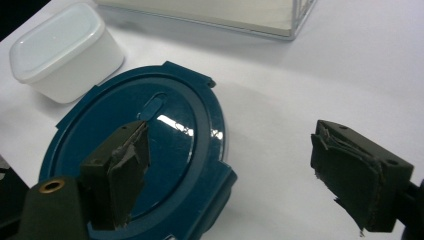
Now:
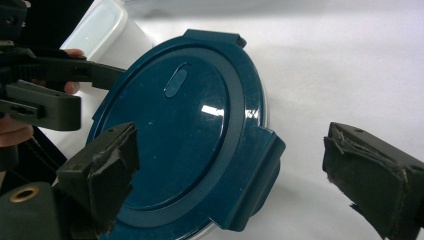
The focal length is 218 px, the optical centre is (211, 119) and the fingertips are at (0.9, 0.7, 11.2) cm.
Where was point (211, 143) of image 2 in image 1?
[178, 169]
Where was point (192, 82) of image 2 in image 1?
[166, 111]
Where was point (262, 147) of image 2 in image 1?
[220, 178]
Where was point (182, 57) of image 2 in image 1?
[159, 86]
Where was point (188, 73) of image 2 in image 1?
[163, 102]
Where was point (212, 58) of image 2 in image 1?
[186, 93]
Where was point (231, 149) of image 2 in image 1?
[195, 176]
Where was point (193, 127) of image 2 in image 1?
[164, 152]
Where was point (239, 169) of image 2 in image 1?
[199, 194]
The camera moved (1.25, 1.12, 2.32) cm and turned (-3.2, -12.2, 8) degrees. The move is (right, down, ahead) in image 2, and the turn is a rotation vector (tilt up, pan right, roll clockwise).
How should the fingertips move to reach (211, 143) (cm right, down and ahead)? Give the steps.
Match in image 1: (178, 169)
Lens distortion: small
Corrected for the turn = (178, 169) rotated by (3.2, 12.2, -8) degrees = (231, 157)
Parallax in x = 231 - 211 = 20 px
Pixels from centre = 231 - 211 = 20 px
Depth = (focal length * move right - pixels from centre * move ahead) / parallax = (218 * 1.25 - 20 * 2.32) / 20 = (272.5 - 46.4) / 20 = 226.1 / 20 = 11.3 cm
Right of the camera = (x - centre x) * depth / focal length = (211 - 211) * 11.3 / 218 = 0.0 cm
Down from the camera = (y - centre y) * depth / focal length = (143 - 119) * 11.3 / 218 = 1.2 cm
From the fingertips = (right, down, depth) - fingertips = (0.0, 1.2, 11.3) - (0.9, 0.7, 11.2) = (-0.9, 0.5, 0.1) cm
Would the fingertips close on that exact spot? yes
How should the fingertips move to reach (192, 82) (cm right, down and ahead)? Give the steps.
Match in image 1: (166, 111)
Lens distortion: small
Corrected for the turn = (166, 111) rotated by (3.2, 12.2, -8) degrees = (211, 102)
Parallax in y = 102 - 82 = 20 px
Pixels from centre = 102 - 119 = -17 px
Depth = (focal length * move down - pixels from centre * move ahead) / parallax = (218 * 1.12 - (-17) * 2.32) / 20 = (244.16 - (-39.44)) / 20 = 283.6 / 20 = 14.2 cm
Right of the camera = (x - centre x) * depth / focal length = (192 - 211) * 14.2 / 218 = -1.2 cm
Down from the camera = (y - centre y) * depth / focal length = (82 - 119) * 14.2 / 218 = -2.4 cm
From the fingertips = (right, down, depth) - fingertips = (-1.2, -2.4, 14.2) - (0.9, 0.7, 11.2) = (-2.1, -3.1, 3.0) cm
Would the fingertips close on that exact spot? no
